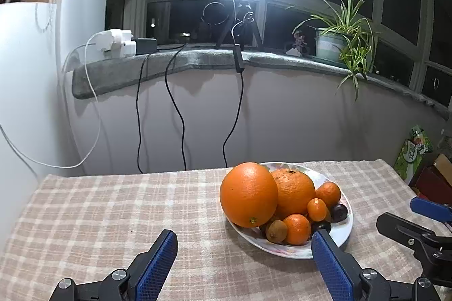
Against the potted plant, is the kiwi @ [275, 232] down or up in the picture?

down

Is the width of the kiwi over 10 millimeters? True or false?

true

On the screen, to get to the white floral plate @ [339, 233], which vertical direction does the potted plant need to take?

down

